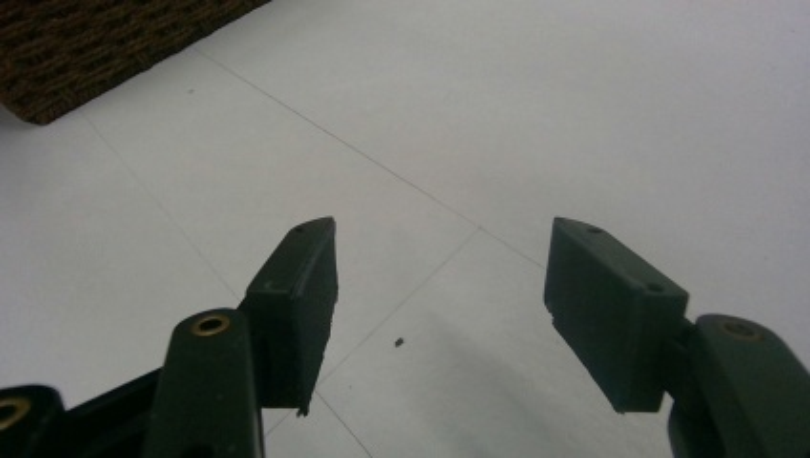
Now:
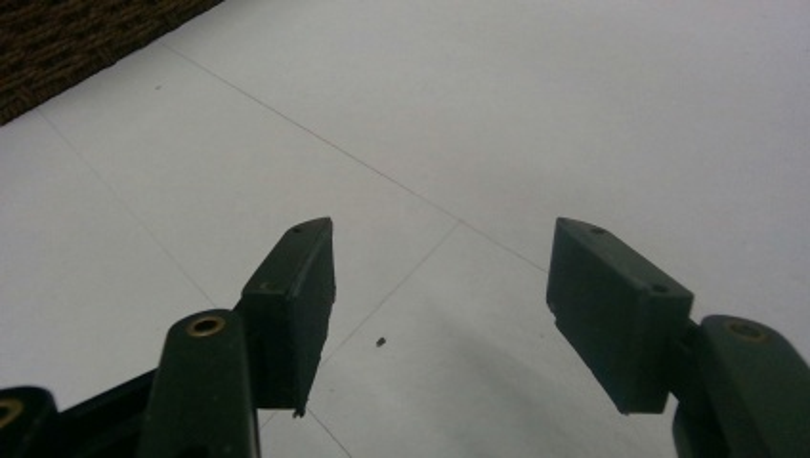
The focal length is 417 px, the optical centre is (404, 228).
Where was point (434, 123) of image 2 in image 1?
[456, 130]
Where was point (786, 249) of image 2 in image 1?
[808, 265]
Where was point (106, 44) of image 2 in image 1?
[143, 49]
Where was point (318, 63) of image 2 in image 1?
[343, 70]
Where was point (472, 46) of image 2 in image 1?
[495, 56]
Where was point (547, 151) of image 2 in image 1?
[567, 161]
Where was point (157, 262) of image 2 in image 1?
[187, 258]
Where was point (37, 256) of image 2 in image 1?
[76, 249]
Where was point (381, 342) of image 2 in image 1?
[399, 342]
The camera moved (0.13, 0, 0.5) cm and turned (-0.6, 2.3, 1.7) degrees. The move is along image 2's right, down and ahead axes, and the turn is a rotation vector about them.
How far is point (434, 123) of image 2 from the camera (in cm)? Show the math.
Same point in image 1: (456, 130)
Lens distortion: small
Corrected for the turn = (456, 130) rotated by (0.6, -2.3, -1.7) degrees = (436, 125)
Disparity in x = 436 − 434 = 2 px, too small to triangulate
Depth ≈ 21.3 cm
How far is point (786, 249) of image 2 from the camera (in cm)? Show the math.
Same point in image 1: (808, 265)
Lens distortion: small
Corrected for the turn = (808, 265) rotated by (0.6, -2.3, -1.7) degrees = (777, 248)
Disparity in x = 777 − 786 = -9 px, too small to triangulate
Depth ≈ 14.8 cm
